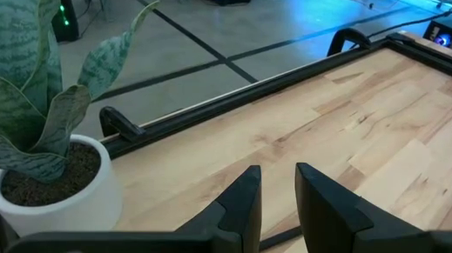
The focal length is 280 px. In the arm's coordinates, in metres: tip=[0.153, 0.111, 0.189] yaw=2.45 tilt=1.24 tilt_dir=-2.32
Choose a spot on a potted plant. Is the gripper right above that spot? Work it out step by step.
Potted plant: pixel (30, 133)
Going straight down, the gripper lands: below the image
Offset right in the image ≈ -0.159 m
Offset up in the image ≈ 0.080 m
Image right, in the arm's axes = (cos(yaw), sin(yaw)) = (cos(2.45), sin(2.45)) = (-0.770, 0.638)
Image up, in the arm's axes = (-sin(yaw), cos(yaw)) = (-0.638, -0.770)
Move = offset right · image right + offset up · image up = -0.159 · (-0.770, 0.638) + 0.080 · (-0.638, -0.770) = (0.071, -0.163) m
Target = tip + move = (0.153, 0.111) + (0.071, -0.163) = (0.224, -0.052) m
Distance to move = √(0.071² + (-0.163)²) = 0.178 m
Lined up (within 0.02 m)? 0.178 ≥ 0.02, so no
